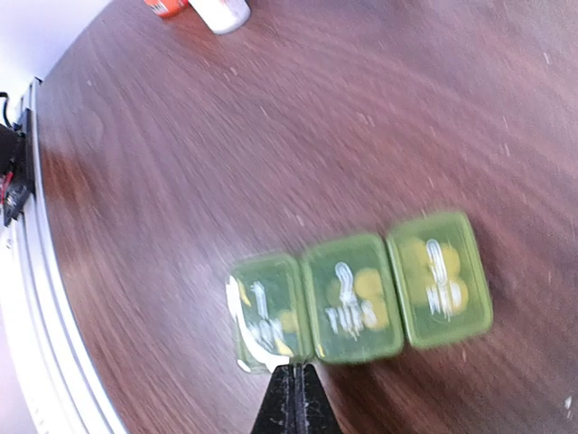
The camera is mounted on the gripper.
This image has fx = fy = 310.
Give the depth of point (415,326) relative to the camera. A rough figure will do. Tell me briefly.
In this image, the depth of point (415,326) is roughly 0.08 m.
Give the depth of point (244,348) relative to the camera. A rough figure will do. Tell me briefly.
In this image, the depth of point (244,348) is roughly 0.10 m.
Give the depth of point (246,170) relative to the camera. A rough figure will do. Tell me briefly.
In this image, the depth of point (246,170) is roughly 0.15 m.
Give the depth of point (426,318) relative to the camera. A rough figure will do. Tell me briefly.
In this image, the depth of point (426,318) is roughly 0.08 m.
